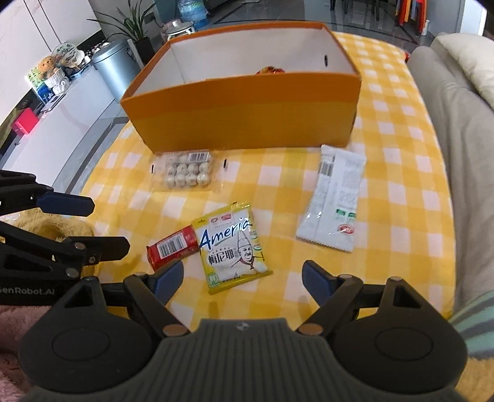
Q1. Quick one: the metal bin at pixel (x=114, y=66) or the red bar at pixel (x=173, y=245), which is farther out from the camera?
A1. the metal bin

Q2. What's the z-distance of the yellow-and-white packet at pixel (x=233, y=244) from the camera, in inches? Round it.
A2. approximately 9 in

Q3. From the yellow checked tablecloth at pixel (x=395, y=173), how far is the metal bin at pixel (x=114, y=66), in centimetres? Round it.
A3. approximately 147 cm

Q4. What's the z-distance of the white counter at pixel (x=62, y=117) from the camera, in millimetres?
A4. approximately 978 mm

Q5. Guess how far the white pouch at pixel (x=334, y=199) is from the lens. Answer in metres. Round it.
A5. approximately 0.25 m

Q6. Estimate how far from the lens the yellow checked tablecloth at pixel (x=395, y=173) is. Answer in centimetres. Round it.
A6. approximately 26 cm

